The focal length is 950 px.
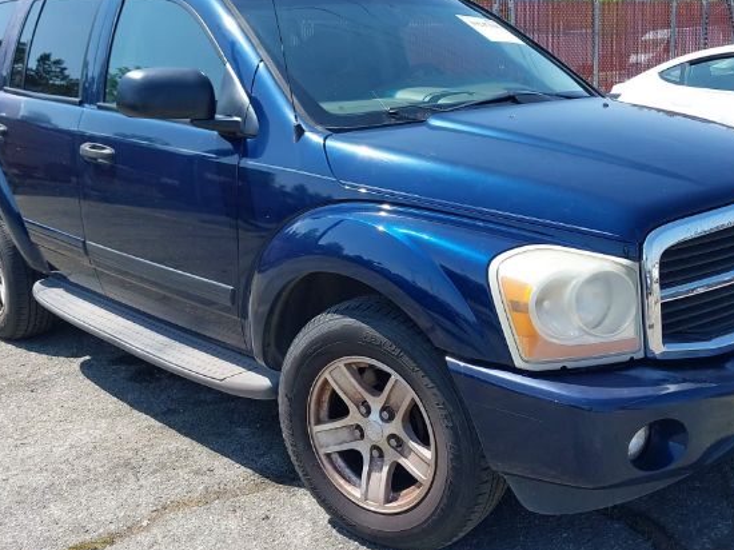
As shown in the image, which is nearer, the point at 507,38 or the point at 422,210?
the point at 422,210

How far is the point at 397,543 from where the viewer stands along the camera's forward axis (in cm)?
312

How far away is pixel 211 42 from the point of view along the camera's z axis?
11.9ft

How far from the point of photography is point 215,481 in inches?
149

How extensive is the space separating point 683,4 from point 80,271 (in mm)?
15487

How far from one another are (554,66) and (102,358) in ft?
9.47

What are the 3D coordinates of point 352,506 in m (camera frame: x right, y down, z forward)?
(-0.05, 0.78, 3.22)

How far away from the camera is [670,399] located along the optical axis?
2531mm

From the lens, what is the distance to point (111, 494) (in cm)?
373

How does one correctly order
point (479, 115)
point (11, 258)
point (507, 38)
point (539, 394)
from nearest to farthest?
point (539, 394) < point (479, 115) < point (507, 38) < point (11, 258)

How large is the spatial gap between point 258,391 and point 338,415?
1.03ft

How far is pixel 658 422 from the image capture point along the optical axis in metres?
2.60

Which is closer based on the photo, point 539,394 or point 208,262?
point 539,394

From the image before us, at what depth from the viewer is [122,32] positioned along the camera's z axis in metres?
4.17

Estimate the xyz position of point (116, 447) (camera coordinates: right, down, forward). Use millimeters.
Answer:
(-1070, 740, 4151)

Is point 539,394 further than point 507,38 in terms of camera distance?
No

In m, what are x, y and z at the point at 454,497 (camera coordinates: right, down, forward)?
(0.27, 0.67, 2.88)

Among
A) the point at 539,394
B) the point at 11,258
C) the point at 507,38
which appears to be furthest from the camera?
the point at 11,258

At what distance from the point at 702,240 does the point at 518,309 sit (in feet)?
2.07

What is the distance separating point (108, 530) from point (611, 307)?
2.00 m

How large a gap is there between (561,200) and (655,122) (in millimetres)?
1011

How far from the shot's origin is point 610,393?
252 cm

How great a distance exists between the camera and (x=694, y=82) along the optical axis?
8618mm
